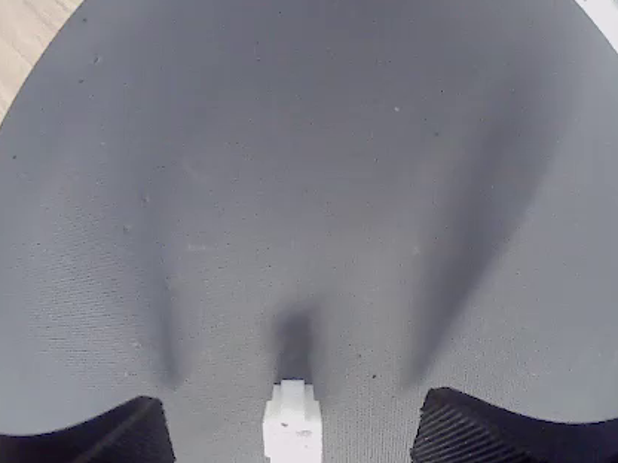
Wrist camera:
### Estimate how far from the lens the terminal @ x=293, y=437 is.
3.0 inches.

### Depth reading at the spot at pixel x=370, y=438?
3.9 inches.

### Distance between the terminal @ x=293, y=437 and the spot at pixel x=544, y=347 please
3.1 inches.

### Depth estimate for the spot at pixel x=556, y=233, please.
3.9 inches.

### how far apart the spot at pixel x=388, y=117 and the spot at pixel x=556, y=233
2.4 inches.

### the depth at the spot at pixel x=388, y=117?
3.8 inches.

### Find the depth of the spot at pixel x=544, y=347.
3.9 inches.

